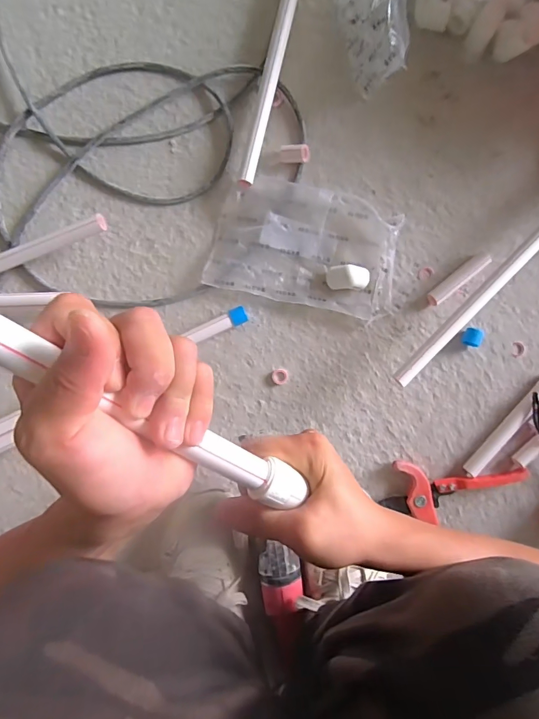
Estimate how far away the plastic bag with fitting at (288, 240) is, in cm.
54.0
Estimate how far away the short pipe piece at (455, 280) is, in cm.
54.9
